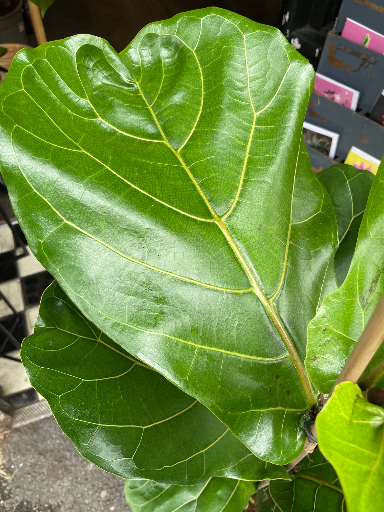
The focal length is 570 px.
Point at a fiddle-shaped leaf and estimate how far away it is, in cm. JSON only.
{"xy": [127, 406], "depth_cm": 58.9}
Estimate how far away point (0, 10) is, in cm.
171.3
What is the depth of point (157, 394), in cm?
60.6
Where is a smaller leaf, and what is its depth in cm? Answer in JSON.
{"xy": [347, 208], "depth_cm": 69.1}
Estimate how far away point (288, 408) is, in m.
0.546
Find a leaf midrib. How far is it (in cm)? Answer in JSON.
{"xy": [237, 252], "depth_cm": 54.8}
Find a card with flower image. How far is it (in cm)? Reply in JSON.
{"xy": [336, 91], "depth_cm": 127.3}
